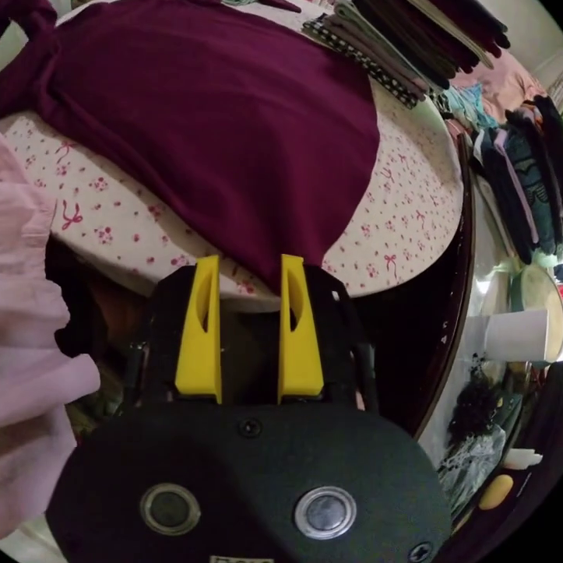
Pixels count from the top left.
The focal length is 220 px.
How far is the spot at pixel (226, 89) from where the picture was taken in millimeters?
203 mm
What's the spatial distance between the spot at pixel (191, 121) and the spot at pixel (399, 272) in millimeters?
318 mm
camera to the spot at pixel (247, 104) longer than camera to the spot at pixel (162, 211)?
yes
